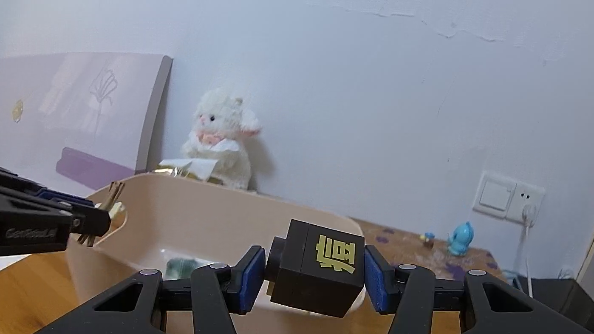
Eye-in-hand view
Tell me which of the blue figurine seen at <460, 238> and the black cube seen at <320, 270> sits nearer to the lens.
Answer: The black cube.
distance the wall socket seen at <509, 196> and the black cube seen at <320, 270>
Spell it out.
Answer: Sixty-four centimetres.
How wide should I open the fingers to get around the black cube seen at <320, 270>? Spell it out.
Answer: Three centimetres.
